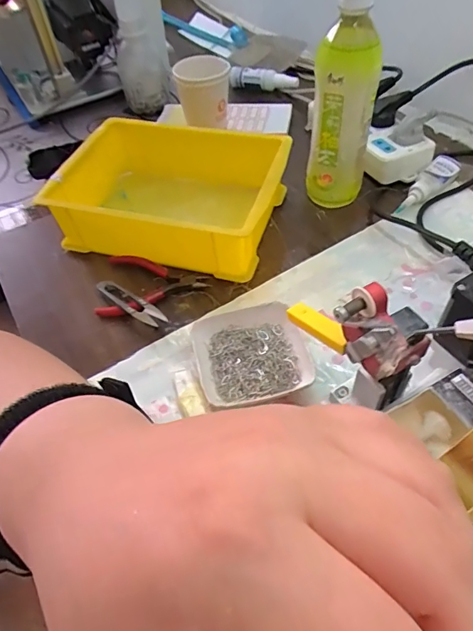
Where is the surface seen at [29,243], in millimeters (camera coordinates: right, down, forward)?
(-251, -87, 541)

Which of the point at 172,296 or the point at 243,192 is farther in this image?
the point at 243,192

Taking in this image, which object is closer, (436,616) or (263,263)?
(436,616)

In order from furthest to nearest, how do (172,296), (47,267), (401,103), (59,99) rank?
1. (59,99)
2. (401,103)
3. (47,267)
4. (172,296)

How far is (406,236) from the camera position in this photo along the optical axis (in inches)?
19.46

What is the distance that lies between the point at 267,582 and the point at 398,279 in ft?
1.393

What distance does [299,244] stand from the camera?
1.704ft

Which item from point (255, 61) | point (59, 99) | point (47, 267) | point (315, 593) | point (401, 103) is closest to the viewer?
point (315, 593)

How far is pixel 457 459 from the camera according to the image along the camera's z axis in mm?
171

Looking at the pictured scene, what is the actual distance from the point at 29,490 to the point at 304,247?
0.421m

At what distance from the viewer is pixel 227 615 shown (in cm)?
7.8

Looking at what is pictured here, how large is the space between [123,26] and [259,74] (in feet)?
0.762

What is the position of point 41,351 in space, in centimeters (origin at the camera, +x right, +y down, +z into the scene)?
(-11.8, 2.2, 26.8)

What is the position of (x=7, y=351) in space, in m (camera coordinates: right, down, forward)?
(-0.134, 0.021, 0.260)

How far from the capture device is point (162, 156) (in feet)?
1.961

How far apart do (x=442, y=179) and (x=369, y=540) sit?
1.779 feet

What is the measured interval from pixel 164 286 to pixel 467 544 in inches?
15.97

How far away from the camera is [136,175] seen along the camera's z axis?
600 mm

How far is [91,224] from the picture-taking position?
0.474 metres

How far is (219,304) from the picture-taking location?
18.03 inches

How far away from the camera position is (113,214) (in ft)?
1.465

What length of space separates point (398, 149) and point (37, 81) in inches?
24.27

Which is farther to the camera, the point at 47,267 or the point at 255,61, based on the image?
the point at 255,61
